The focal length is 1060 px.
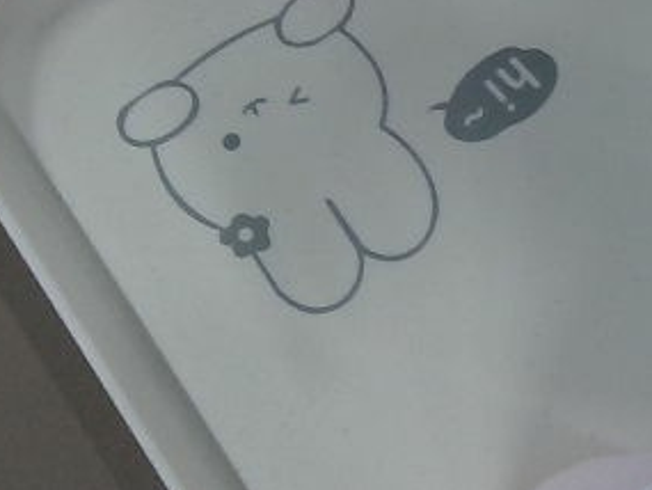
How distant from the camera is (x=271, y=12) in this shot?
0.235 m

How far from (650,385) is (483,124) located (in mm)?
66

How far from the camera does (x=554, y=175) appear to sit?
0.232m

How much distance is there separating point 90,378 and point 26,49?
73 mm

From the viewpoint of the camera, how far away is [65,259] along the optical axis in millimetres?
227

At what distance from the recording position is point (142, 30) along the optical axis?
23.5cm

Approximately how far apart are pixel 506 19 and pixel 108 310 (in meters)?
0.108

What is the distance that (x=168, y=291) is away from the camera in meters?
0.230

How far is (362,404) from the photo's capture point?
0.229m

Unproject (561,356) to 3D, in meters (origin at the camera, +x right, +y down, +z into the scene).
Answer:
(0.050, 0.024, 0.229)

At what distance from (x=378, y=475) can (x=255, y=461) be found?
2.6cm

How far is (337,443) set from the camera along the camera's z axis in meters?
0.228

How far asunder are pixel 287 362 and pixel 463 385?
38 millimetres

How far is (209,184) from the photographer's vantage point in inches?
9.14

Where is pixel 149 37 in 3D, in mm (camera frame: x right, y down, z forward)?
(-39, -46, 234)

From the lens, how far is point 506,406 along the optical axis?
229 millimetres

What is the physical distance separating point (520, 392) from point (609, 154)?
0.055 meters

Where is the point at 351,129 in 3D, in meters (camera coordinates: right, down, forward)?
(0.006, -0.025, 0.233)
